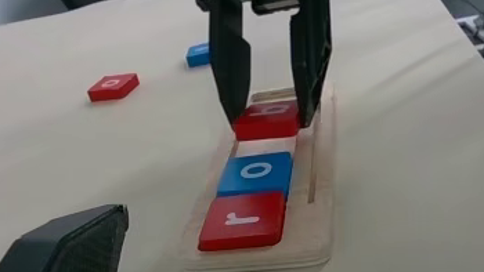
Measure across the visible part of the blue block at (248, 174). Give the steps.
True size ≈ 3.2 cm
Opposite edges: (221, 175), (290, 173)
Apparent size = √((290 - 221)² + (175 - 173)²) = 69 px
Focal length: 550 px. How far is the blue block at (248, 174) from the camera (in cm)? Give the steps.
Distance from the camera = focal length × true size / apparent size = 550 × 3.2 / 69 = 25.5 cm
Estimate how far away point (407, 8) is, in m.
0.461
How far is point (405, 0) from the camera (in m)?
0.485
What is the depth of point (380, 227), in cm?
21.7
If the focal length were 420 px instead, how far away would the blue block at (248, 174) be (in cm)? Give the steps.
Distance from the camera = focal length × true size / apparent size = 420 × 3.2 / 69 = 19.5 cm
